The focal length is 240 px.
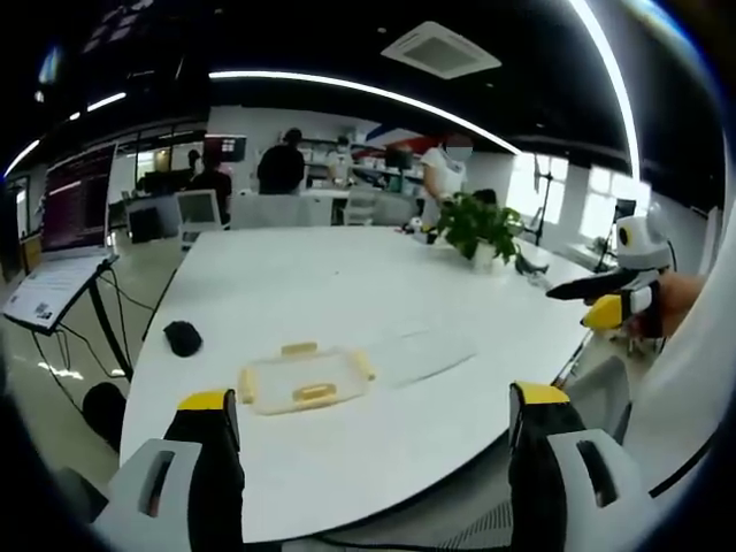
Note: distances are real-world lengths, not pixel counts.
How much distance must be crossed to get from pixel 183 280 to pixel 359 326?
533mm

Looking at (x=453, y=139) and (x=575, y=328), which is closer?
(x=575, y=328)

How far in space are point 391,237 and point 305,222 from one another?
0.470 meters

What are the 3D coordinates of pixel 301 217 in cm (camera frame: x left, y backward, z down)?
(38.6, -124.4, -31.9)

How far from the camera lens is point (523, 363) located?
0.418 meters

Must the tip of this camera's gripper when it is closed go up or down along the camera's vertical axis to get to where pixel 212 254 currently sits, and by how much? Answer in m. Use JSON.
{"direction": "up", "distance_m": 0.134}

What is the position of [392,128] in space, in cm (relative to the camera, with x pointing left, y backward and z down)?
(-44.7, -498.2, -352.4)

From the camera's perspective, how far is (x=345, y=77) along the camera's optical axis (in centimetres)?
279.0

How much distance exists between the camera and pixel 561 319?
609 mm

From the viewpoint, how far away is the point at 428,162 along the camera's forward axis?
5.569 feet

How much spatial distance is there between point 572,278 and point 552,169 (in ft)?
15.413

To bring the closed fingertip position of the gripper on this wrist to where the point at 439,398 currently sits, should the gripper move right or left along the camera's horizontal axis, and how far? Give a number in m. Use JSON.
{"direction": "right", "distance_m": 0.105}

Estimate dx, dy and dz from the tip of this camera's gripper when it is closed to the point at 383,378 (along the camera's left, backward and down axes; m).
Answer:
(-0.018, -0.244, 0.112)

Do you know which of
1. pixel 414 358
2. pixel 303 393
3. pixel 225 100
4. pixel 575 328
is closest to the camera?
pixel 303 393

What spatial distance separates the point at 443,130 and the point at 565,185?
122.95 inches

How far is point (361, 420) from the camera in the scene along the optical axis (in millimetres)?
289

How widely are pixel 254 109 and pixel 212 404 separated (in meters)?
5.245

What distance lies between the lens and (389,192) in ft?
10.059

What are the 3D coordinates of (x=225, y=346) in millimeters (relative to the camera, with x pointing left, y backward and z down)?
(266, -368, 125)

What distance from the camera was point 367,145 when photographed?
4.920 meters

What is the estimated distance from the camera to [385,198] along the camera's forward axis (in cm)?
305.8

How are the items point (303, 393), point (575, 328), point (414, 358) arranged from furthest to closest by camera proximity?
point (575, 328) > point (414, 358) > point (303, 393)

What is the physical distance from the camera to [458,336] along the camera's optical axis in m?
0.497

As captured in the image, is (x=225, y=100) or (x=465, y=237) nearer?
(x=465, y=237)

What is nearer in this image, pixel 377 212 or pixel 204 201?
pixel 204 201

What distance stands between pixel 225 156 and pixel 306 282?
268.6cm

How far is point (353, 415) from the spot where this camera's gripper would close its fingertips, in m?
0.221
